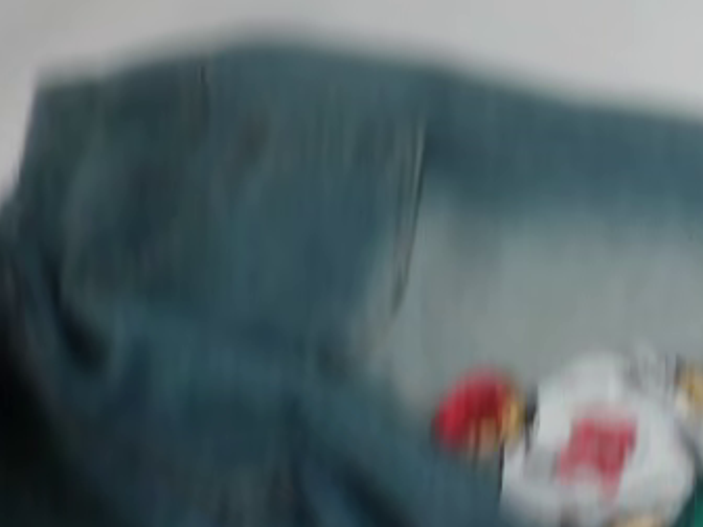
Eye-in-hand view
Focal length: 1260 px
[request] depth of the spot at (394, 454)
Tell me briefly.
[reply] The z-distance from the camera to the spot at (394, 454) is 368 millimetres.
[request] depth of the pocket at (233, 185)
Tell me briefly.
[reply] The z-distance from the camera to the pocket at (233, 185) is 526 millimetres.
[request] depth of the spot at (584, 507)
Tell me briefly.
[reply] The z-distance from the camera to the spot at (584, 507) is 334 millimetres.
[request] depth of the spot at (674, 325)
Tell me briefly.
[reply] The z-distance from the camera to the spot at (674, 325) is 364 millimetres.
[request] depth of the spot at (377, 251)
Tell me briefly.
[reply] The z-distance from the camera to the spot at (377, 251) is 451 millimetres.
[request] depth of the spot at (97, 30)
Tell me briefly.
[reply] The z-distance from the camera to the spot at (97, 30) is 714 millimetres.
